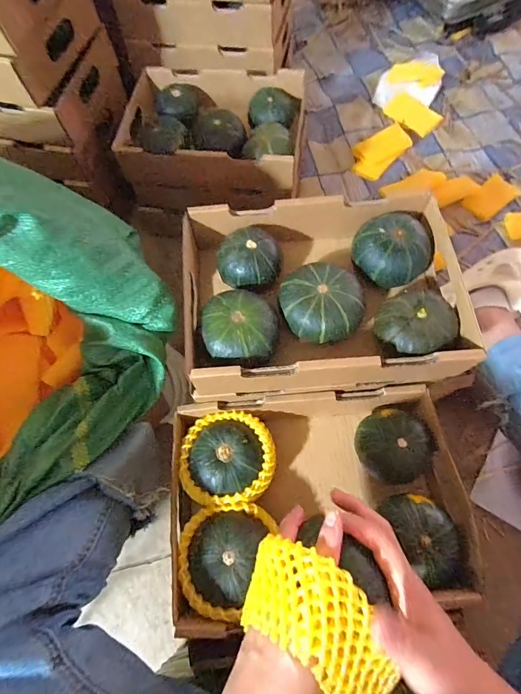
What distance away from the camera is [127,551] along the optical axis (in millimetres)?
564

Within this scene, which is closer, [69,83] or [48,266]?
[48,266]

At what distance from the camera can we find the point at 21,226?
0.320 m

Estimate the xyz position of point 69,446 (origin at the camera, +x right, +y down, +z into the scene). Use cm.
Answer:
(-21.3, 11.1, 42.0)

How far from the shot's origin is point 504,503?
1.924 feet

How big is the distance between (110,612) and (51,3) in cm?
87.8

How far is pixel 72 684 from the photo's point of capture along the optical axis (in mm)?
276

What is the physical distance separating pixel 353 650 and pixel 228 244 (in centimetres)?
38.9

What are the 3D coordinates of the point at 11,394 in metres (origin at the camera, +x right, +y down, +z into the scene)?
(-0.307, 0.059, 0.461)

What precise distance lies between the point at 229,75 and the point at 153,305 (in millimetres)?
515

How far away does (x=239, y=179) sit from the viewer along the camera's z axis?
1.995ft

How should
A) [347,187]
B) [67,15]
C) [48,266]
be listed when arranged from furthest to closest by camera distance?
[347,187] → [67,15] → [48,266]

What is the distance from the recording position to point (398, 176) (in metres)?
0.823

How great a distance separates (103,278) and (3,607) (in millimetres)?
287

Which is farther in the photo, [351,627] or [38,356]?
[38,356]

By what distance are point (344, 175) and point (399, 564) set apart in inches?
30.56

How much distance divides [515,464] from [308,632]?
0.513m

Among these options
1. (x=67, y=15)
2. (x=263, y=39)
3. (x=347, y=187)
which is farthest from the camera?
(x=347, y=187)

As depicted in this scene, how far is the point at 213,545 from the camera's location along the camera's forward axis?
1.270ft

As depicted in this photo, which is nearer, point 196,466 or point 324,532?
point 324,532

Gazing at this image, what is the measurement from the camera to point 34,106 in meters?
0.574

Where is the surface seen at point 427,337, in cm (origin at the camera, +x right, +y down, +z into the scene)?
(18.0, -1.1, 40.2)

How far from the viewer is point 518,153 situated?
822 millimetres
